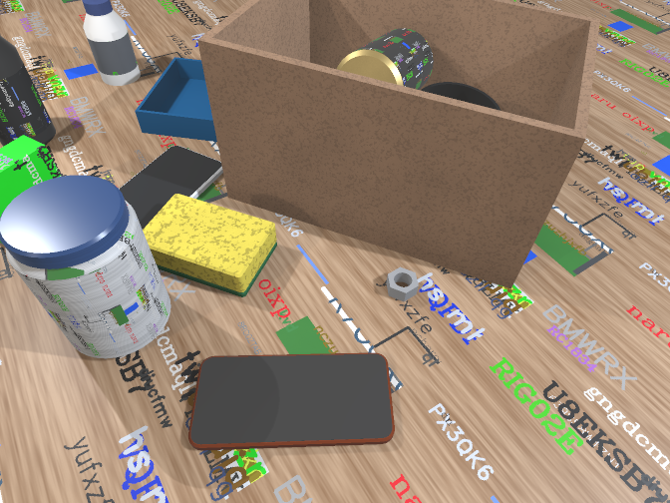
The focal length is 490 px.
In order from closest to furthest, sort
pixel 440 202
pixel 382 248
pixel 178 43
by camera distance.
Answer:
pixel 440 202
pixel 382 248
pixel 178 43

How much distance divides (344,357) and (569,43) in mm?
364

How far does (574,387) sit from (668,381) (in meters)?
0.08

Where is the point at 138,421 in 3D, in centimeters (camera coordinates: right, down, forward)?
(-14.4, 12.5, 36.6)

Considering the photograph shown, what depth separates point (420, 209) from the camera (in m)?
0.42

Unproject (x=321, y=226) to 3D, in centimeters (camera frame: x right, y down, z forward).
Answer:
(-1.4, -2.6, 49.4)

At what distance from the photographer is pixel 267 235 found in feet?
1.47

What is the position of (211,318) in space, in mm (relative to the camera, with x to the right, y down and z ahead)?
(-105, 58, 424)

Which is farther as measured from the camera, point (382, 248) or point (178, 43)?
point (178, 43)

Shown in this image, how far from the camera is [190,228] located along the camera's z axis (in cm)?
44.9

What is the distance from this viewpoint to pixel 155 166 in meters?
0.54

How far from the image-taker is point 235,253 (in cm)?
43.0

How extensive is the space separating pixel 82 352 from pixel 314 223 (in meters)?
0.23

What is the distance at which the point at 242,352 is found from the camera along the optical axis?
15.88 inches

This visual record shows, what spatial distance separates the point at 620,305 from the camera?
17.37 inches

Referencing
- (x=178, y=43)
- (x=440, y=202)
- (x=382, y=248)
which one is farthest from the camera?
(x=178, y=43)

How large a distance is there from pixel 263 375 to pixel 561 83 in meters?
0.41

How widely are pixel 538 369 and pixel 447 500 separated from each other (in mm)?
134

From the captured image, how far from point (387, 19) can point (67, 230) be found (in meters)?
0.38

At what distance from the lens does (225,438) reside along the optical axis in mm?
350

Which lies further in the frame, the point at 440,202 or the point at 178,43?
the point at 178,43

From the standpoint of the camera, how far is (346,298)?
0.44 m

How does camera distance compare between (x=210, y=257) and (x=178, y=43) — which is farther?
(x=178, y=43)
